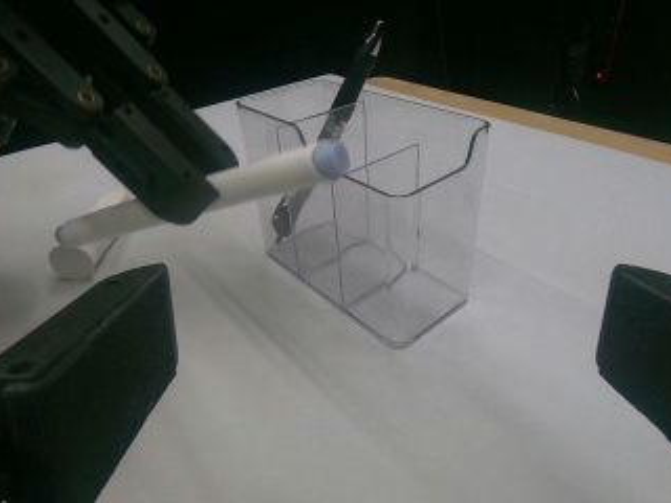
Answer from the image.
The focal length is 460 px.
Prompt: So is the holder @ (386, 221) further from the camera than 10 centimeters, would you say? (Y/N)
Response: Y

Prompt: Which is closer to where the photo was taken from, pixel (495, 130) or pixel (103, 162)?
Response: pixel (103, 162)

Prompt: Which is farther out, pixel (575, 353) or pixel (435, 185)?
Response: pixel (575, 353)

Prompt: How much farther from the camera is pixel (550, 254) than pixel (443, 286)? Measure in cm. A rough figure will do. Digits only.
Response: 6

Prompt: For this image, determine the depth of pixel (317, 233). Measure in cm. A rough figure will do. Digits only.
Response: 24

